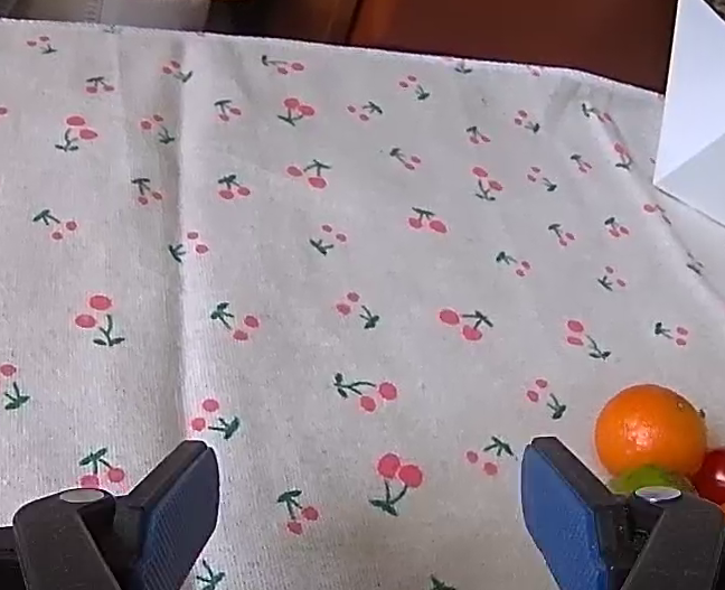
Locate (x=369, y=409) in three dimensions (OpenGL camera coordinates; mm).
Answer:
(2, -31, -226)

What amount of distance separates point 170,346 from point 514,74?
223mm

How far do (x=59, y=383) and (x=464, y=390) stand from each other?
4.47 inches

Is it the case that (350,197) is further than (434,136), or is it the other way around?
(434,136)

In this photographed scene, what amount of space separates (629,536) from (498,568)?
10.5 cm

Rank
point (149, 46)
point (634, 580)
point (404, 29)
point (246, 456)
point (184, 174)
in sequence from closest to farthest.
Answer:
point (634, 580) < point (246, 456) < point (184, 174) < point (149, 46) < point (404, 29)

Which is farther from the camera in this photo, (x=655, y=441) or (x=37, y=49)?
(x=37, y=49)

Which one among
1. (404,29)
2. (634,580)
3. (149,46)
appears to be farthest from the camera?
(404,29)

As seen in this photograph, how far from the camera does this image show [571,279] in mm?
291

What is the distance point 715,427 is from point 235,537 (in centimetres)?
16.3

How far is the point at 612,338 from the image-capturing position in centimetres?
27.4

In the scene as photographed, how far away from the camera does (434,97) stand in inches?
13.56

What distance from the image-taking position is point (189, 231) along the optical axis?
9.89 inches

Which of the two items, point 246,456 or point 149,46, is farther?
point 149,46

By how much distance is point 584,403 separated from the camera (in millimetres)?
250

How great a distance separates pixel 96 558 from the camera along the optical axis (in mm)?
85

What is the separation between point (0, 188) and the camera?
0.236 metres

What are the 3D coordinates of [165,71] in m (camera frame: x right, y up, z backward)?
(-0.075, 0.084, -0.303)

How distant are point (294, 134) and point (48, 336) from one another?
0.421 ft

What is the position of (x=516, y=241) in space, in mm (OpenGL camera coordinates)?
(55, 19, -296)

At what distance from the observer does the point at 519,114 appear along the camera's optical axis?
360mm

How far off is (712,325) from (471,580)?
0.150 metres

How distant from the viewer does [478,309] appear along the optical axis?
265 millimetres
